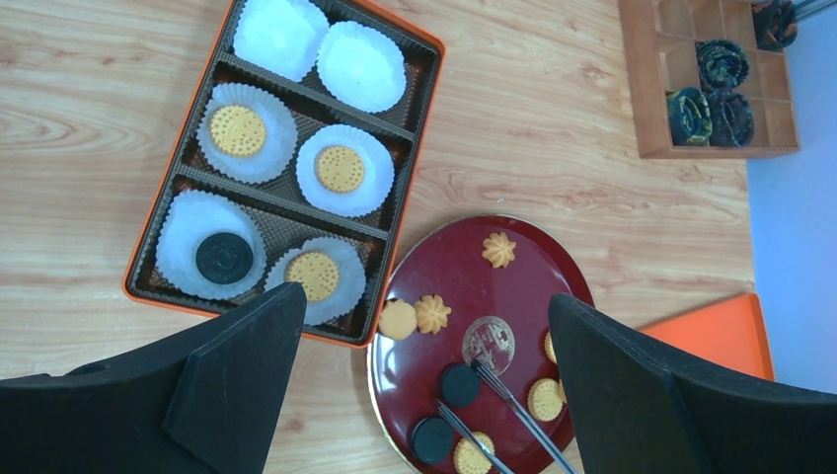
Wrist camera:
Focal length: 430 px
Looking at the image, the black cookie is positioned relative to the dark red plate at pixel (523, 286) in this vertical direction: down.
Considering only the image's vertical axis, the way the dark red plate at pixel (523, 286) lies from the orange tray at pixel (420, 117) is down.
